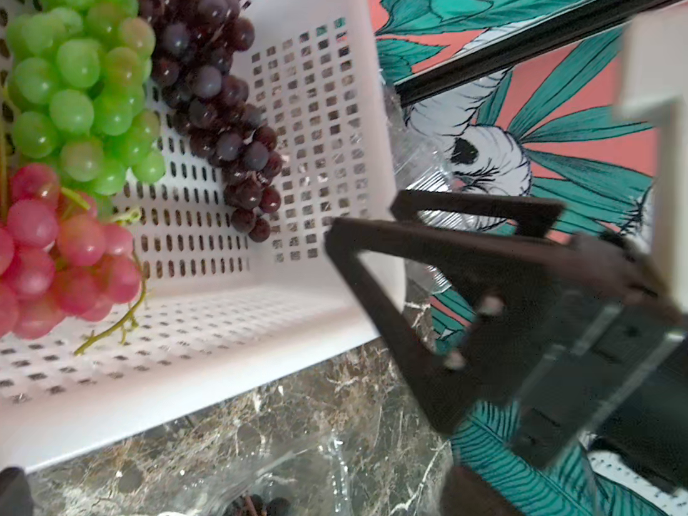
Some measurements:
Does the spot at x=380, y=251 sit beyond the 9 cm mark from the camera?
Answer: Yes
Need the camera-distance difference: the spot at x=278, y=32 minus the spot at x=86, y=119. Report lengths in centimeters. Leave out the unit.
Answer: 16.0
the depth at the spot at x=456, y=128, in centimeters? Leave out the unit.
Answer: 72.0
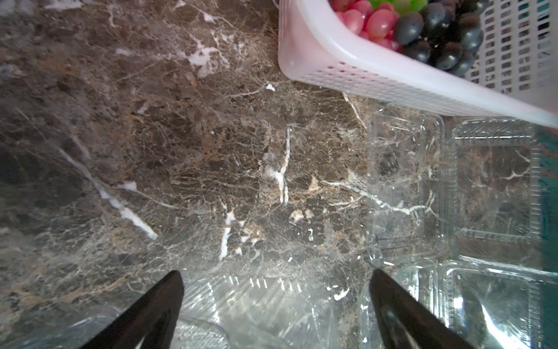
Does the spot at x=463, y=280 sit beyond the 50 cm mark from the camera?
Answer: No
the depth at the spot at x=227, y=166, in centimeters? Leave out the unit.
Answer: 17.1
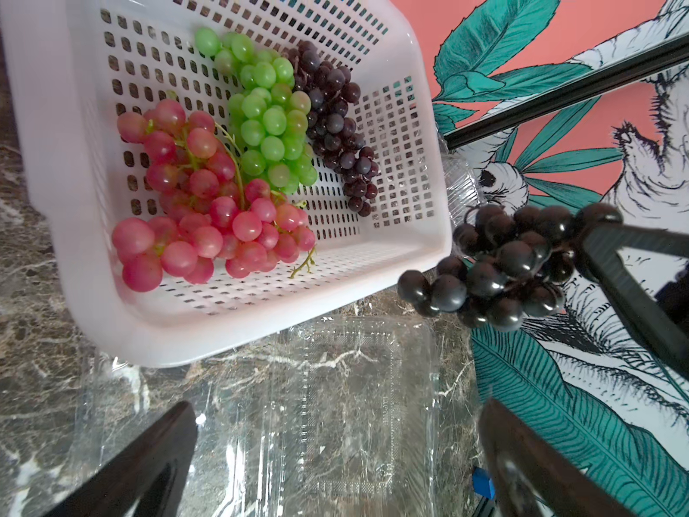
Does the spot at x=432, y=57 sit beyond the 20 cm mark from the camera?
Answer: Yes
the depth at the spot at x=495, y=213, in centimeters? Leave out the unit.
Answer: 16.9
